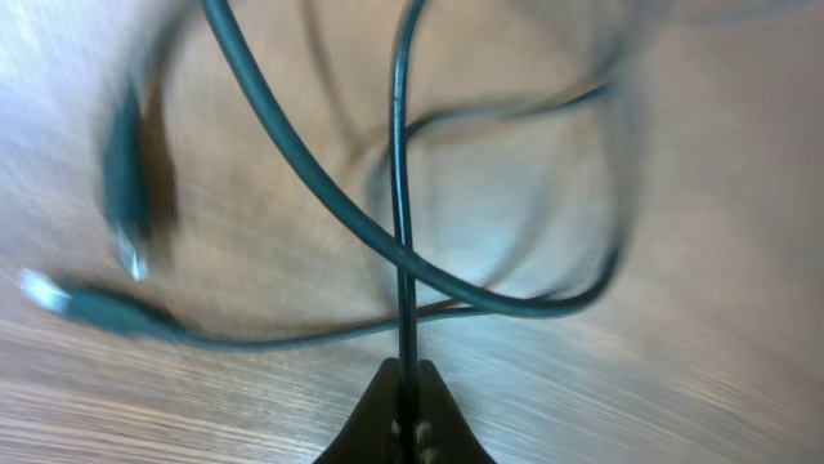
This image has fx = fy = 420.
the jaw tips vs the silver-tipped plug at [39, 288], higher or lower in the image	lower
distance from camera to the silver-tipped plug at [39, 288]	0.118 m
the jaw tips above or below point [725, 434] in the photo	above
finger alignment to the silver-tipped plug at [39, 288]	left by 0.106 m and up by 0.006 m
